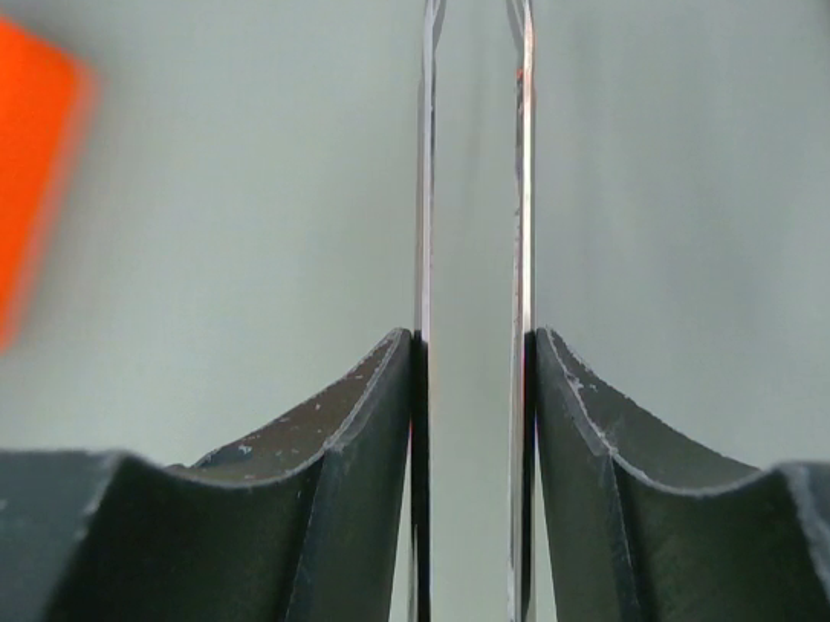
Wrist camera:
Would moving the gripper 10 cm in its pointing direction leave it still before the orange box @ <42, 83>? Yes
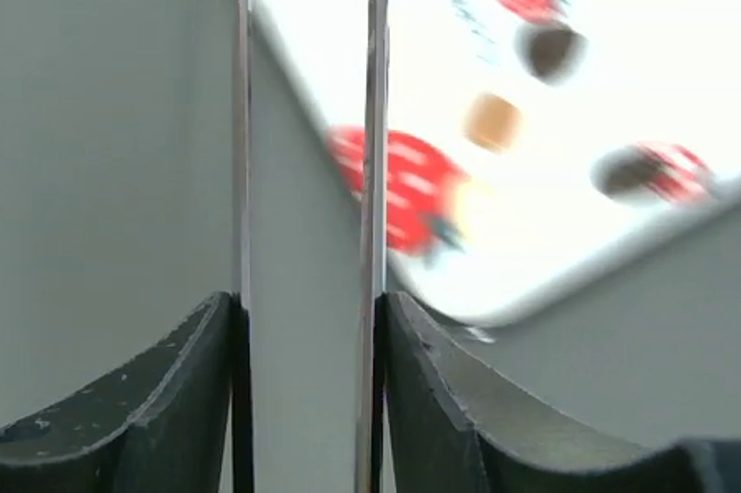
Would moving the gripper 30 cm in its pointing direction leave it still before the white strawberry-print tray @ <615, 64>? No
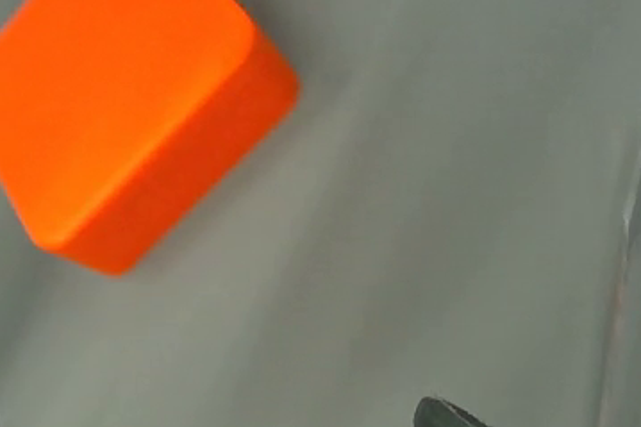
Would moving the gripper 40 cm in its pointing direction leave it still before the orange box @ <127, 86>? No
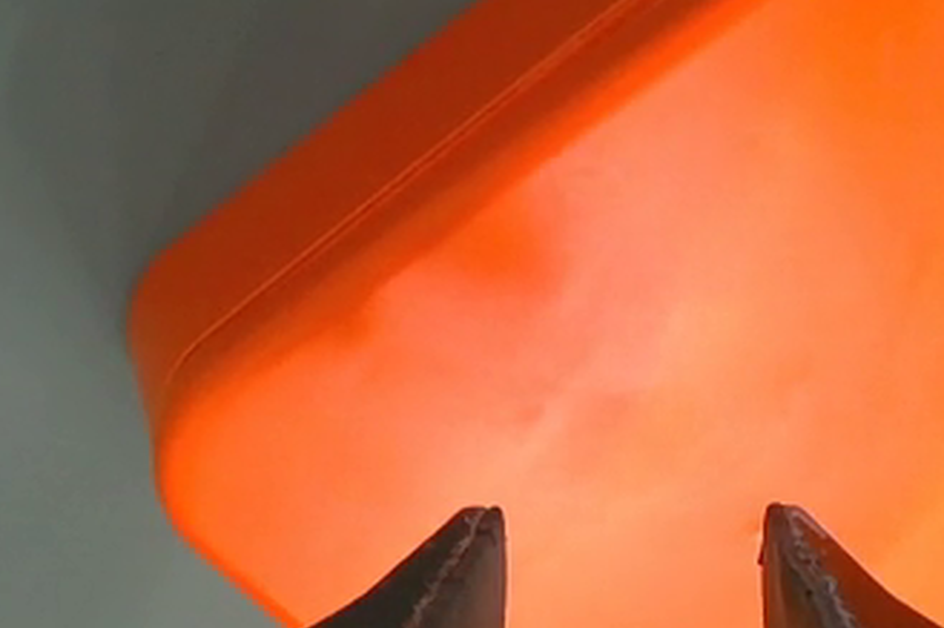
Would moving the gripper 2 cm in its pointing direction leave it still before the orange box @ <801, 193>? Yes
